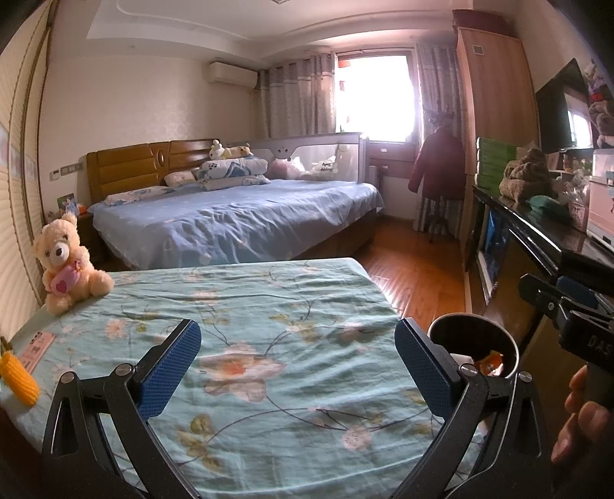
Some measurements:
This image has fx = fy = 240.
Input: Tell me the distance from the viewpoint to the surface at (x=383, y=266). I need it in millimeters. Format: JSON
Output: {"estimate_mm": 1638}
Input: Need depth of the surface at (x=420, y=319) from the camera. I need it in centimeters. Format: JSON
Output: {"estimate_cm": 105.6}
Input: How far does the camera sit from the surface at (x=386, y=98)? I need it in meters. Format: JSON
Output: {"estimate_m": 2.310}
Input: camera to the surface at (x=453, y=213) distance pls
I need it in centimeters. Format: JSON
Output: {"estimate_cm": 211.9}
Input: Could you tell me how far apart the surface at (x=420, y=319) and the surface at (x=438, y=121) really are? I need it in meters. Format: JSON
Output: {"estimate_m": 1.993}
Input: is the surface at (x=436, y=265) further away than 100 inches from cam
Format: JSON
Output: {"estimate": false}
